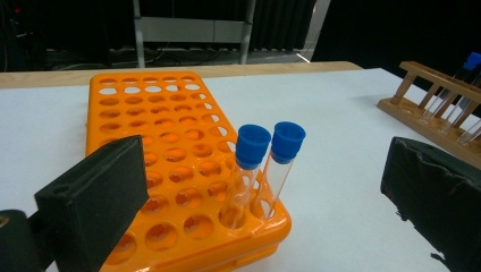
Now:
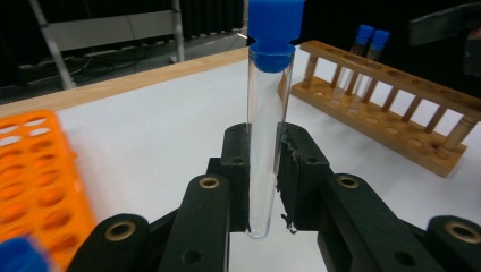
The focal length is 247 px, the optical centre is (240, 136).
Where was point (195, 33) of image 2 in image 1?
[257, 47]
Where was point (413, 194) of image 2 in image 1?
out of view
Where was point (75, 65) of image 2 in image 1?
[148, 56]
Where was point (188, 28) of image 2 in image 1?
[253, 41]
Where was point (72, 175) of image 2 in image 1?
[227, 120]
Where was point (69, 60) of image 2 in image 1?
[145, 51]
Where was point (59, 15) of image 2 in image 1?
[149, 11]
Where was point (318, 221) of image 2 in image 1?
on the gripper
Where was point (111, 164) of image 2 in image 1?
hidden
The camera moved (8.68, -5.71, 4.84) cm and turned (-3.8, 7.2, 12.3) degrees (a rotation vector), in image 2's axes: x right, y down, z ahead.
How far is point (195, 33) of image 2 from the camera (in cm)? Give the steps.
Same point in image 1: (257, 47)
Lens distortion: small
With the camera's turn undone = (257, 47) rotated by (3.8, -7.2, -12.3) degrees = (204, 29)
Shift in x = 204 - 195 = 9 px, too small to triangulate
Estimated depth ≈ 229.0 cm
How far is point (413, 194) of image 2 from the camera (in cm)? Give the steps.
Same point in image 1: out of view, so can't triangulate
Estimated depth ≈ 26.7 cm
